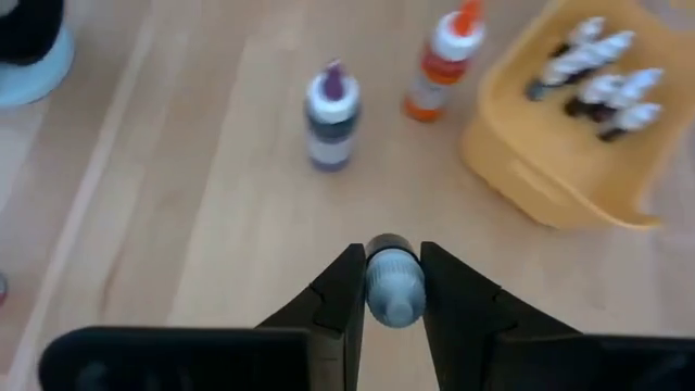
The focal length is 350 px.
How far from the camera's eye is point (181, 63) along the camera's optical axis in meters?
0.307

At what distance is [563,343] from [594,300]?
317 millimetres

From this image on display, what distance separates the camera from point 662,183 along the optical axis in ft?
1.072

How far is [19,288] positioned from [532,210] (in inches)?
14.94

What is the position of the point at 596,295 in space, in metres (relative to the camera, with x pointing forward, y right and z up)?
(0.290, 0.206, -0.080)

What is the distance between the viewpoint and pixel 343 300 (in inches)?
2.69

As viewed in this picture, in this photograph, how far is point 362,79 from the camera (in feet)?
1.055

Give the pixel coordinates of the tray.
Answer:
(543, 162)

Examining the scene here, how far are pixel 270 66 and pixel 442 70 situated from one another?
0.158 meters

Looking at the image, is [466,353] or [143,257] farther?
[143,257]

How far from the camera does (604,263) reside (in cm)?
29.9

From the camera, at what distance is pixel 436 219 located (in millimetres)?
294

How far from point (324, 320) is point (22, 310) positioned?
11.64 inches

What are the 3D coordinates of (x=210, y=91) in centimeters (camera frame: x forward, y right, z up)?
(30.3, -12.2, 9.3)

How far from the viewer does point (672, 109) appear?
0.296m

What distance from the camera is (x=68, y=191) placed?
26.8 cm

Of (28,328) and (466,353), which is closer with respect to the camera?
(466,353)

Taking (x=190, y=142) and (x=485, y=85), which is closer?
(x=485, y=85)
